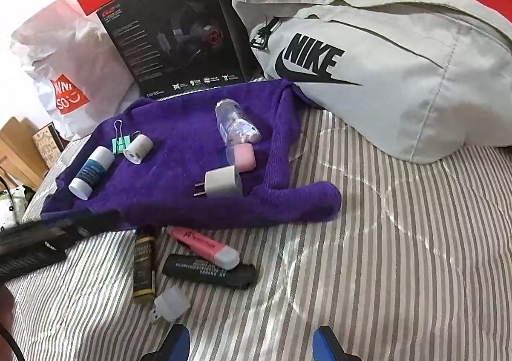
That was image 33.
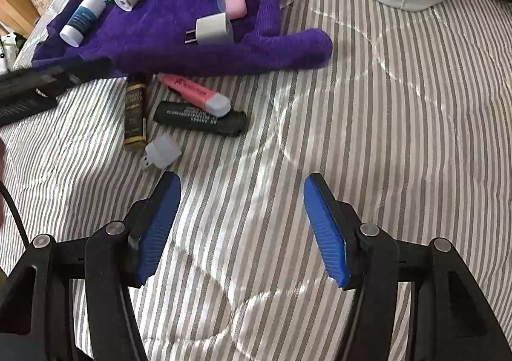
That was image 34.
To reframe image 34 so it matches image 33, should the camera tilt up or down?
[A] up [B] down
[A] up
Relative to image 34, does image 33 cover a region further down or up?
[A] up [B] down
[A] up
